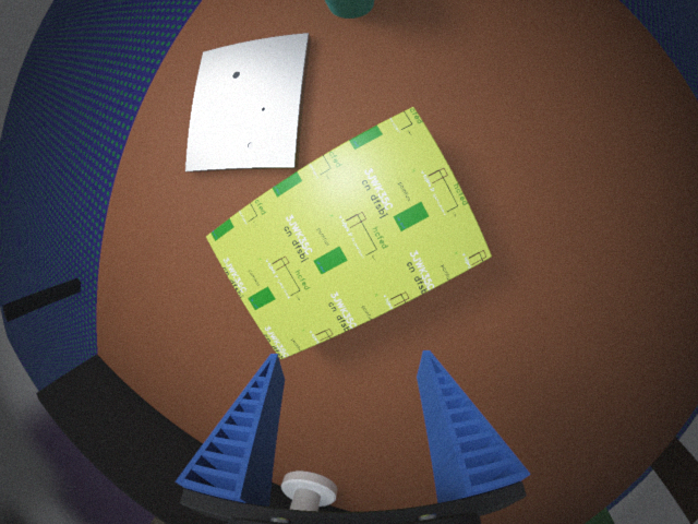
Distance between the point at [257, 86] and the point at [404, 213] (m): 0.19
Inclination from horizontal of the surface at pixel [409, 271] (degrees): 0
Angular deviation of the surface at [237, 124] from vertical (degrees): 90
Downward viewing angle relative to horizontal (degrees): 76
